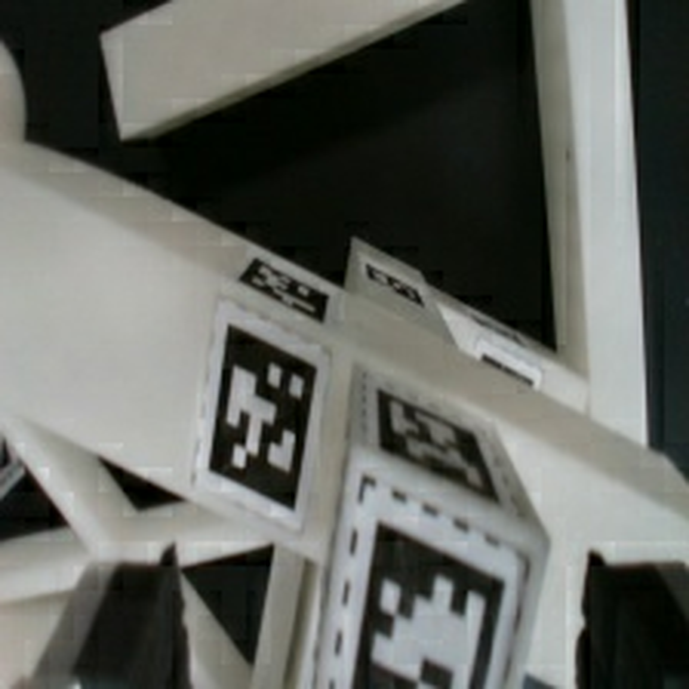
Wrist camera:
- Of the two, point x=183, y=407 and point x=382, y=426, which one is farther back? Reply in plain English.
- It would be point x=183, y=407.
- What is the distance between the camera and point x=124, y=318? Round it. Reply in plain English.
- Approximately 10 centimetres.
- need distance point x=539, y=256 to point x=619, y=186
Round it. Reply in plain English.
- approx 4 centimetres
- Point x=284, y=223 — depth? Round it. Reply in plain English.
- 20 centimetres from the camera.
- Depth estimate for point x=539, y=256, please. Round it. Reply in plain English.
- Roughly 20 centimetres.
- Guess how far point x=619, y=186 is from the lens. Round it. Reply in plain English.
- 17 centimetres.
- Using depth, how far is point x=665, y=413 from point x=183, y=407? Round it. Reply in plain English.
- I'd say 21 centimetres.
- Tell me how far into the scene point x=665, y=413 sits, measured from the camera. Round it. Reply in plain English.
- I'd estimate 21 centimetres.
